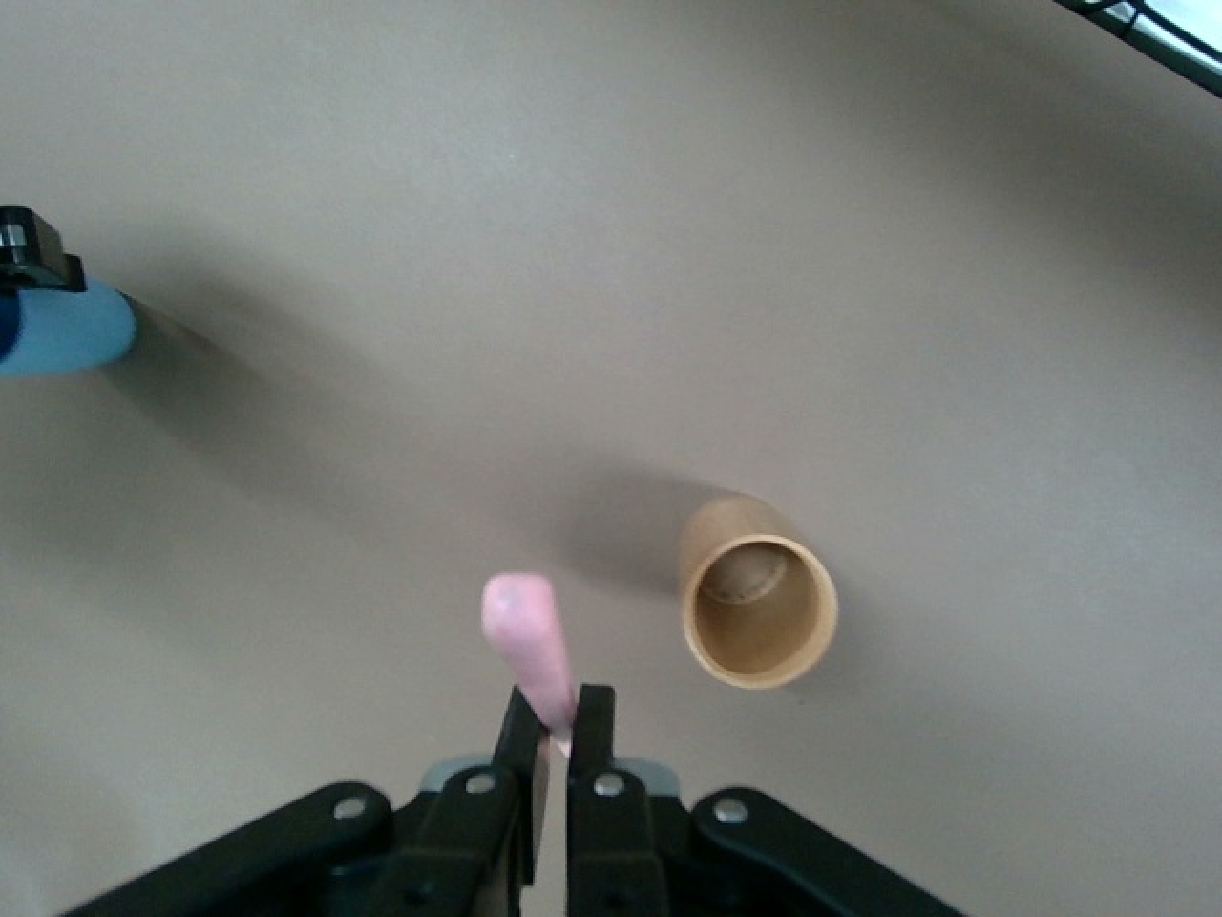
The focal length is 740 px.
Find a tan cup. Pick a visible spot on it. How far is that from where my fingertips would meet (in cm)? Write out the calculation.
Where the fingertips would meet: at (567, 730), depth: about 16.4 cm
Tan cup: at (757, 597), depth: about 49.7 cm
Ahead = object depth - fingertip depth = 49.7 - 16.4 = 33.3 cm
Right of the fingertips: about 10.6 cm
Down from the fingertips: about 3.1 cm
Straight-line distance = sqrt(ahead^2 + right^2 + down^2) = sqrt(33.3^2 + 10.6^2 + 3.1^2) = 35.1 cm
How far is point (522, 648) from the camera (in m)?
0.099
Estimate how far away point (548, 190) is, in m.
0.486
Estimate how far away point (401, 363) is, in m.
0.508
